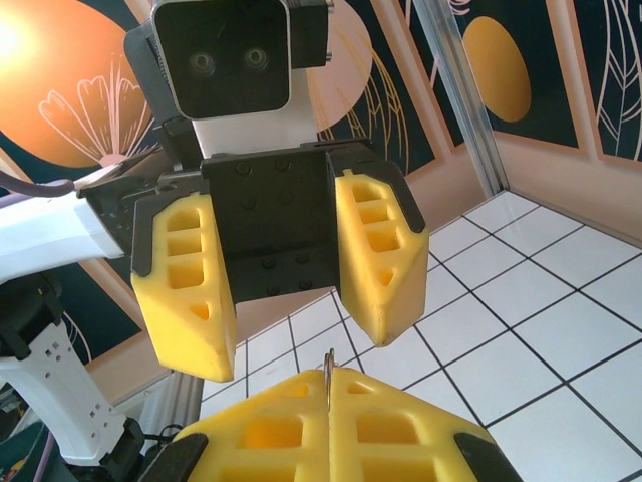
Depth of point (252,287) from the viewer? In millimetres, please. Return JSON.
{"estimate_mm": 184}

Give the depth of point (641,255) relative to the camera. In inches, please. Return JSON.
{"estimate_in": 19.8}

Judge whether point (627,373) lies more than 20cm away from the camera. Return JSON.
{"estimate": true}

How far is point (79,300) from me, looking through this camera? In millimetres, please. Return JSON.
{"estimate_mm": 776}

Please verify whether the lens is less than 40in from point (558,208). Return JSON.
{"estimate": true}

